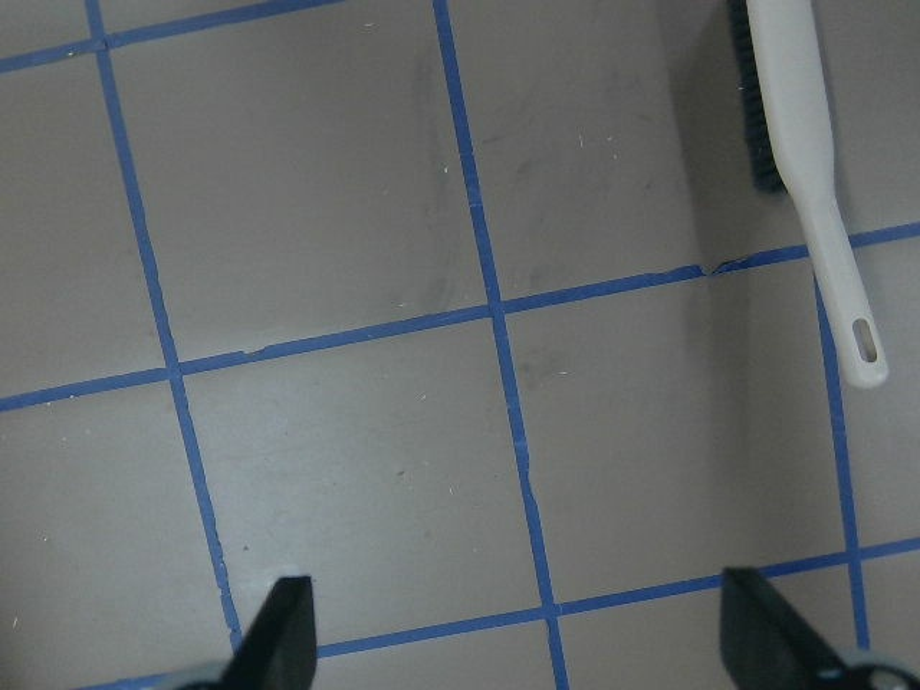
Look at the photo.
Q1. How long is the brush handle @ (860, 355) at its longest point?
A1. Around 0.121 m long.

